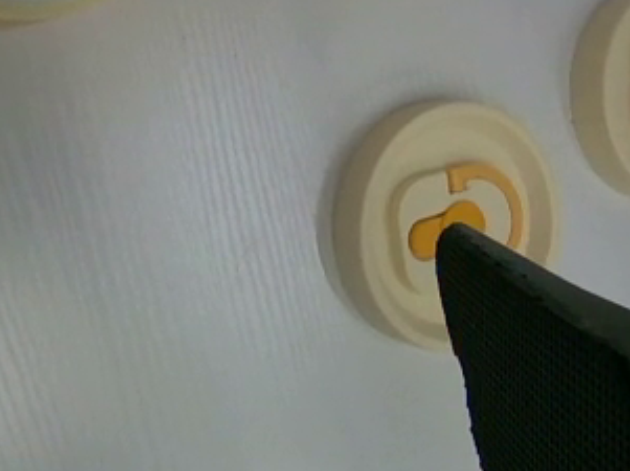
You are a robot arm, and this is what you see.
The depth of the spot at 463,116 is 384 millimetres.
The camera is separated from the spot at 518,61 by 415 millimetres.
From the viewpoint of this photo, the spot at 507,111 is 415 millimetres away.
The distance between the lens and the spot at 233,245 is 346 millimetres.
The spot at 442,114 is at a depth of 376 millimetres.
